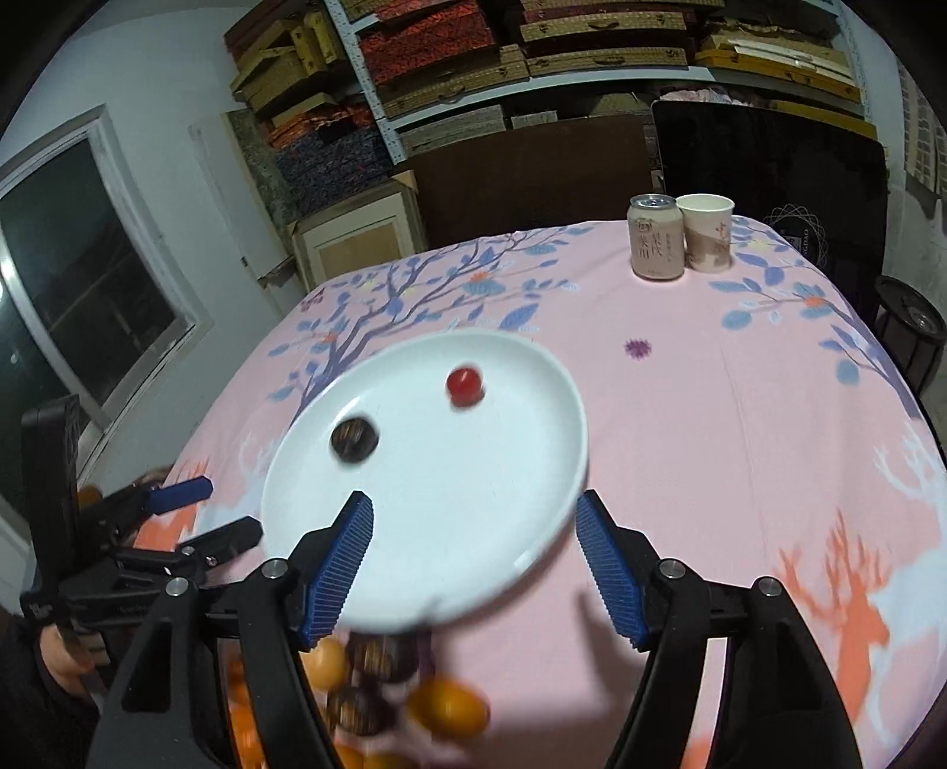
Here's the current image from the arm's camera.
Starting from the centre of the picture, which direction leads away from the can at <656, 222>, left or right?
left
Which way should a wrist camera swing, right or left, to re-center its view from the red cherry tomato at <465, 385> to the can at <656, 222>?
right
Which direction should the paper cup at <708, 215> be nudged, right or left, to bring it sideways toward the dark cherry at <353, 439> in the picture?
left
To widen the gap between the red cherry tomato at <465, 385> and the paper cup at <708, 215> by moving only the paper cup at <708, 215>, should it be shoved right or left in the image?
right
